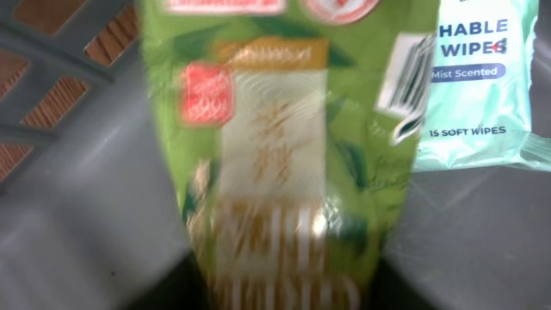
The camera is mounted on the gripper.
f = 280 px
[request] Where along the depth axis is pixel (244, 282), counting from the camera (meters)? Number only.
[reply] 0.061
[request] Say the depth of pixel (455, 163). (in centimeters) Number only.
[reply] 10.2
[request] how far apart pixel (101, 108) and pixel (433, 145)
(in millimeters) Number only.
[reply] 134
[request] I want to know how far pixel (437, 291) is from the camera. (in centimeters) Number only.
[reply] 11.1
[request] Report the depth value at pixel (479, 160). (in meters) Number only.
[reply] 0.101
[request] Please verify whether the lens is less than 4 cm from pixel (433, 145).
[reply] Nope
